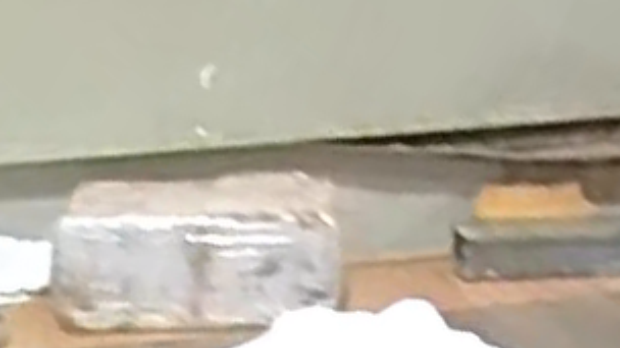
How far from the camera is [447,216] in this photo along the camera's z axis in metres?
1.30

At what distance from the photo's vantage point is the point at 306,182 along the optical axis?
116.2 cm

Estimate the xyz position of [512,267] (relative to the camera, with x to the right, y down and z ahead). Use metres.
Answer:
(0.178, 0.083, 1.231)

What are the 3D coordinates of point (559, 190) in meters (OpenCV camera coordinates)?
(0.241, 0.016, 1.356)

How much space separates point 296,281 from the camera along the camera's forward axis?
43.68 inches

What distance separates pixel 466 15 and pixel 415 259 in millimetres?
426

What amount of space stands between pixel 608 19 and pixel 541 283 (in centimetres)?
50.0

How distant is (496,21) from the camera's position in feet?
5.27

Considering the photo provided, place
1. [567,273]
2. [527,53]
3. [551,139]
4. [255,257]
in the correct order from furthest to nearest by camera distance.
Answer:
[527,53]
[551,139]
[567,273]
[255,257]

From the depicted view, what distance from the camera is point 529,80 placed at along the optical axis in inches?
66.29

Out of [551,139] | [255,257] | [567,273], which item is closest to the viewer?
[255,257]

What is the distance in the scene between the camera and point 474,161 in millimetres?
1348

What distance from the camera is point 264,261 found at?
1.11m

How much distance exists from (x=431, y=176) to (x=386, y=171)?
4.8 centimetres

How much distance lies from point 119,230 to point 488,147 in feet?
1.34

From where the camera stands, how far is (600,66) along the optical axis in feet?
5.53

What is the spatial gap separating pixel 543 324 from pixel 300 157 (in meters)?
0.29

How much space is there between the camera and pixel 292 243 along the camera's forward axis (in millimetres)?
1100

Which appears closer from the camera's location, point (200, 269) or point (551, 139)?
point (200, 269)

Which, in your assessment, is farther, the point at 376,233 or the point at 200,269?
the point at 376,233

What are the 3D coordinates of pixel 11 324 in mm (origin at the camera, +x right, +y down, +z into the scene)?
(-246, 124, 1119)

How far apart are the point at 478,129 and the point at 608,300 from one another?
0.26 meters

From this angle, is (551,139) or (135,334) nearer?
(135,334)
